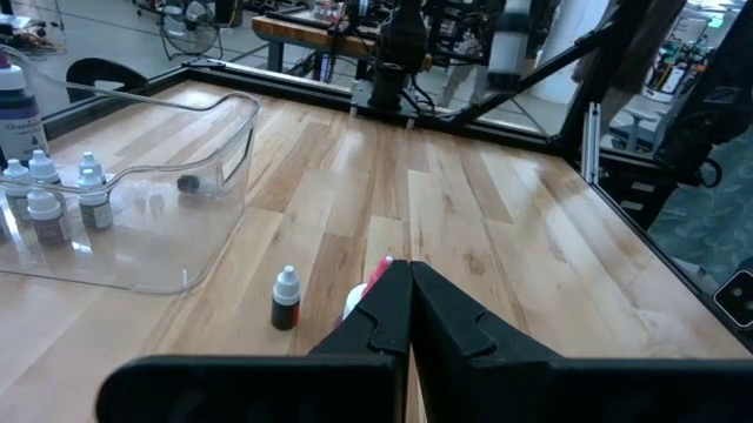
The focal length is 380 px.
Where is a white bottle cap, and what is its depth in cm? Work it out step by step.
Pixel: (286, 293)
Edge pixels: (286, 266), (286, 304)
Apparent size = 304 - 266 = 38 px
True size ~ 2.7 cm
Depth = focal length * true size / apparent size = 380 * 2.7 / 38 = 27.0 cm
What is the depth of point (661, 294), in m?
0.41
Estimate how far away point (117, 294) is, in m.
0.26
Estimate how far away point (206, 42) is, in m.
3.58
